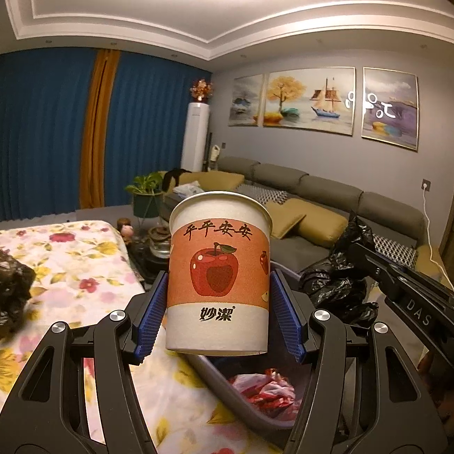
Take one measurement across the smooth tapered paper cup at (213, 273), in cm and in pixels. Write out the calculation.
Real size ≈ 5.0 cm
Edges: (169, 272), (268, 275)
Size in the image = √((268 - 169)² + (275 - 272)²) = 99 px
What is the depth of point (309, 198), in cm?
190.9
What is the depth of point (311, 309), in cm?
7.8
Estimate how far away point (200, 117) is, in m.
2.925
